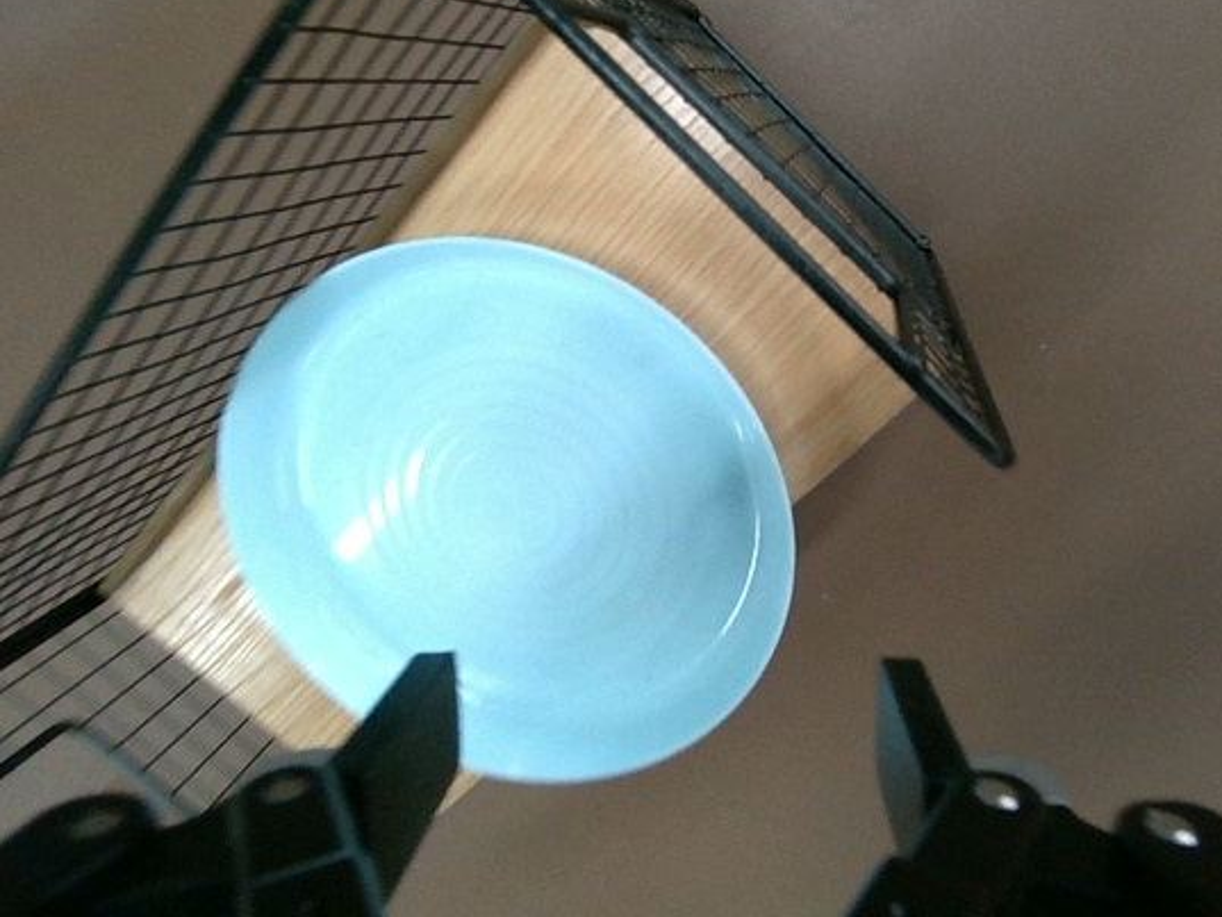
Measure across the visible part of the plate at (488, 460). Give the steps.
Real size: about 17.5 cm
Edges: (239, 376), (778, 636)
Size in pixels = sqrt((778 - 239)^2 + (636 - 376)^2) = 598 px
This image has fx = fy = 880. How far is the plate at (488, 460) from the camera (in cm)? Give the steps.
Distance from the camera = focal length * real size / size in pixels = 880 * 17.5 / 598 = 25.8 cm
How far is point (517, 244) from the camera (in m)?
0.244
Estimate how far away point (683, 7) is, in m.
0.364
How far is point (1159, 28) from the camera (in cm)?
36.0
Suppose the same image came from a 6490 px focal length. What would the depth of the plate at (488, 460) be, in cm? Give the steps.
Distance from the camera = focal length * real size / size in pixels = 6490 * 17.5 / 598 = 189.9 cm
